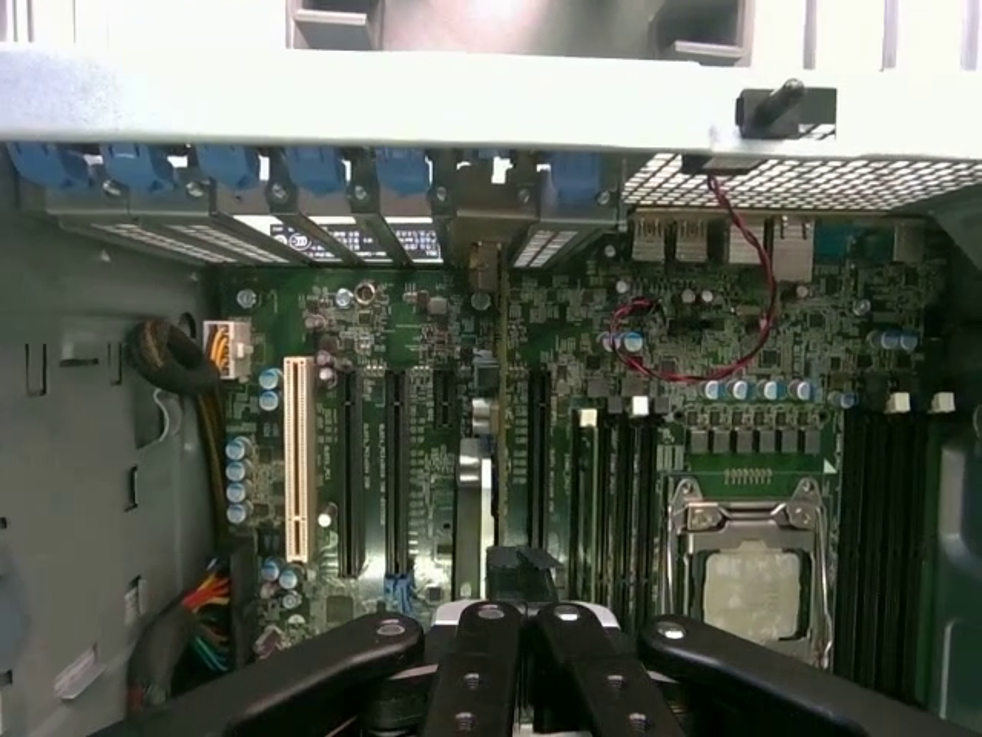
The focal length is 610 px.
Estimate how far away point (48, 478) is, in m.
0.16
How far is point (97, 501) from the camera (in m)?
0.18
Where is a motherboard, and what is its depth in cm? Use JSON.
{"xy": [421, 421], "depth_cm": 26.3}
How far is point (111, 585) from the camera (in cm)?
19.1
